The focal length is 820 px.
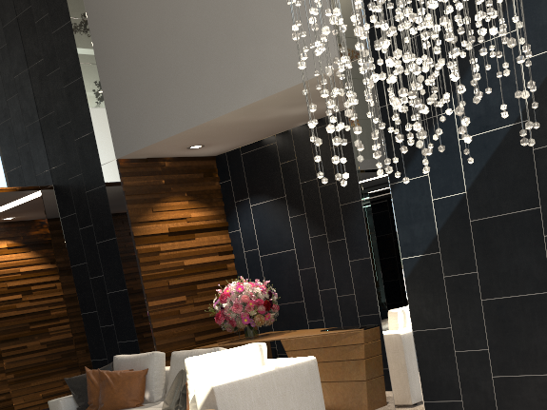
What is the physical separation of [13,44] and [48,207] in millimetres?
1787

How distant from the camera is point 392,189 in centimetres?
630

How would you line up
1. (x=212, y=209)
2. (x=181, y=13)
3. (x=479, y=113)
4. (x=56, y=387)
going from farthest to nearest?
1. (x=56, y=387)
2. (x=212, y=209)
3. (x=181, y=13)
4. (x=479, y=113)

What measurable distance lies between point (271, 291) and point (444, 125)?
10.9ft

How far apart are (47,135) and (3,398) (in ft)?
14.0

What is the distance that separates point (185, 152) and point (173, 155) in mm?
150

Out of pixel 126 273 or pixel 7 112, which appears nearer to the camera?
pixel 126 273

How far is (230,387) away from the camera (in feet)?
18.5

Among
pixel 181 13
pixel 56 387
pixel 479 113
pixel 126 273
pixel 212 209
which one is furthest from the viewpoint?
pixel 56 387

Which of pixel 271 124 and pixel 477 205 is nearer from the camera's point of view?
pixel 477 205

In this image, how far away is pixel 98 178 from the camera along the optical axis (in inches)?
363

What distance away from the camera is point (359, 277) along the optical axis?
27.3 feet

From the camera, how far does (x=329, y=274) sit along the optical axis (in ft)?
28.2

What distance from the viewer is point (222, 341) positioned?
9356 millimetres

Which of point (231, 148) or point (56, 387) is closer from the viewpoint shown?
point (231, 148)

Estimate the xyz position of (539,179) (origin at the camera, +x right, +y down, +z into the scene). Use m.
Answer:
(1.73, -0.17, 5.40)

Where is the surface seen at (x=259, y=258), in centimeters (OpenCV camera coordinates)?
(-16, 60, 939)

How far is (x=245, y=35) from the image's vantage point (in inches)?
290

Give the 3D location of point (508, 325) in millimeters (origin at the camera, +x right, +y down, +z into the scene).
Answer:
(1634, 817, 5596)

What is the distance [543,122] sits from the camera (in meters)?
5.38

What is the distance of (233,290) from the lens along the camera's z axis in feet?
28.0

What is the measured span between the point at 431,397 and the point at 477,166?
5.75 feet

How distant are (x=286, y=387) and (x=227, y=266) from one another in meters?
3.76
